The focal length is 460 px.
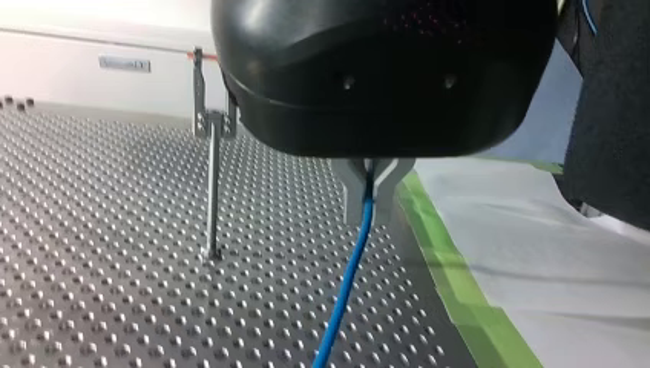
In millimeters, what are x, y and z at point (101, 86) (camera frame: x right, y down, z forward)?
(-558, -274, 1144)

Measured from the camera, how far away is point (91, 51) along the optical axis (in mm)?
1111

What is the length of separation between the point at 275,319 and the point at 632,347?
287 mm

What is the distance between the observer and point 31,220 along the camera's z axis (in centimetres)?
40.9

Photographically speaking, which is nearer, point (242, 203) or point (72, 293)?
point (72, 293)

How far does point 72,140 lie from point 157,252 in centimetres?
29.3

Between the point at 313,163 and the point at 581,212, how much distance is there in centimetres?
42.7

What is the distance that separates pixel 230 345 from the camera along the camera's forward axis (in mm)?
308

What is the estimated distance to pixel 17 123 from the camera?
2.021 feet

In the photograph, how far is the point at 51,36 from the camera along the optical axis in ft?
3.573

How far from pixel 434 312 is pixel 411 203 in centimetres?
21.6

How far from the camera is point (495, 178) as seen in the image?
2.363ft

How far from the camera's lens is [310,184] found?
573 millimetres

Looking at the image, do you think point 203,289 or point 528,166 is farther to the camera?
point 528,166

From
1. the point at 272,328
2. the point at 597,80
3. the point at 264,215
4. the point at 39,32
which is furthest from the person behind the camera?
the point at 39,32

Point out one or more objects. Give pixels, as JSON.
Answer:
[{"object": "blue cable", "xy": [348, 276]}]

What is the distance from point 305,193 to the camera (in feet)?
1.793

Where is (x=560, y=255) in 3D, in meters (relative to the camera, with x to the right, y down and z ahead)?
(0.257, 0.063, 0.523)
